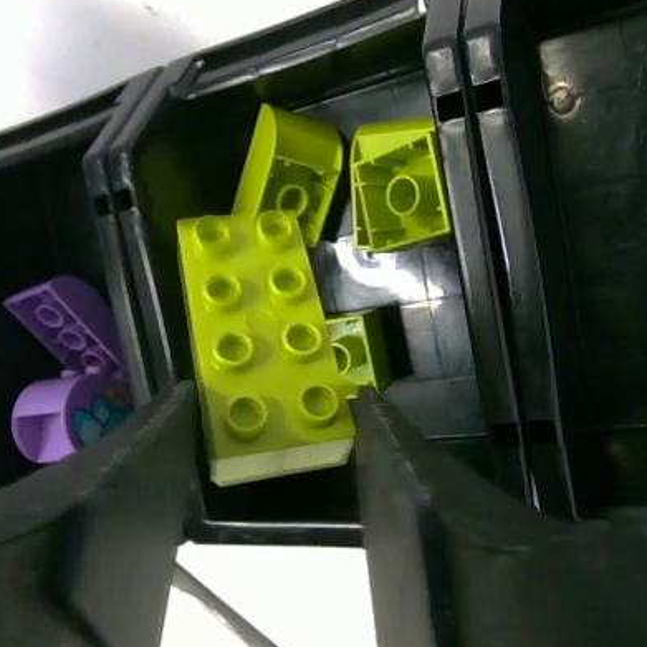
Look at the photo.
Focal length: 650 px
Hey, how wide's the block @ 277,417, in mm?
Around 30mm
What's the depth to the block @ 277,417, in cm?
Around 14.1cm
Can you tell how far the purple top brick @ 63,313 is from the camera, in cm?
Around 30.4cm
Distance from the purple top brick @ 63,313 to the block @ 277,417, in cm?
Around 19.5cm
